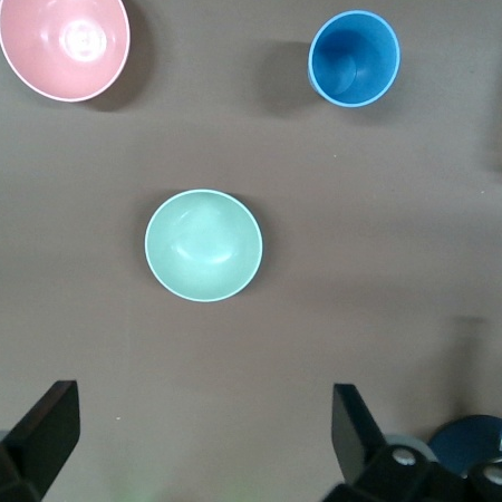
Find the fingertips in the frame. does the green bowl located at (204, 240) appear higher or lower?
higher
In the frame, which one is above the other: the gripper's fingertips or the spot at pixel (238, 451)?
the gripper's fingertips
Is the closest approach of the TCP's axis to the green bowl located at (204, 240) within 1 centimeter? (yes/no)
no
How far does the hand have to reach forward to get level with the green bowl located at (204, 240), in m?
0.381
